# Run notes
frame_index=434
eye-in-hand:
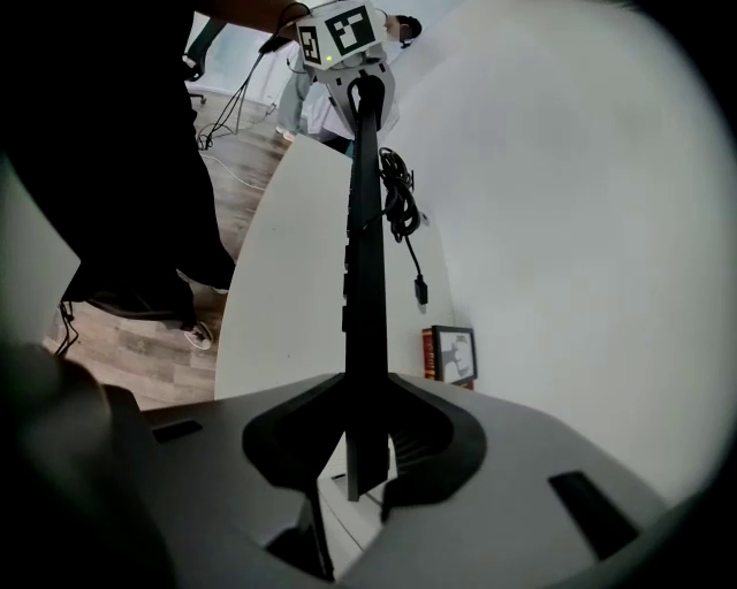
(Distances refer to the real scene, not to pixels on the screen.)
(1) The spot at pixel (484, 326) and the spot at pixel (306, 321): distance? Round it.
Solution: 48 cm
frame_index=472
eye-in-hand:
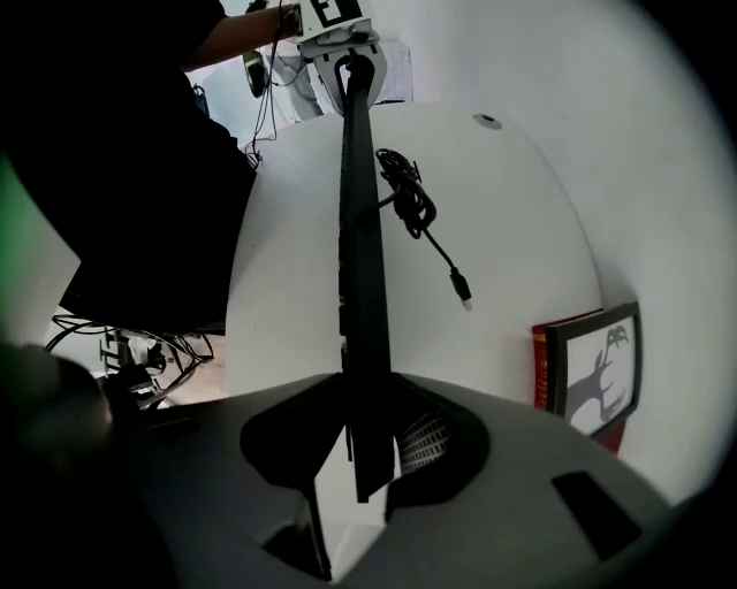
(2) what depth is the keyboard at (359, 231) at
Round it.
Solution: 11 cm
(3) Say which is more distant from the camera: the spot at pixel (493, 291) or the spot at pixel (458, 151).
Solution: The spot at pixel (458, 151)
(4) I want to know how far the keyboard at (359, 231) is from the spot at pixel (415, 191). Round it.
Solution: 6 cm
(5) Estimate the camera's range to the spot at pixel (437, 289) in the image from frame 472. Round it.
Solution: 19 cm
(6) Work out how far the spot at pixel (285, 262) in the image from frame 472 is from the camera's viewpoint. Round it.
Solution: 24 cm
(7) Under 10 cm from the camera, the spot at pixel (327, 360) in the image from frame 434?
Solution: Nope
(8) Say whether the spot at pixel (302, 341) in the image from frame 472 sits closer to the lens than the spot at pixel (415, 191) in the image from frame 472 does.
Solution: Nope
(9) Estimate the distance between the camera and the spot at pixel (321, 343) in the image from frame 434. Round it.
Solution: 28 cm
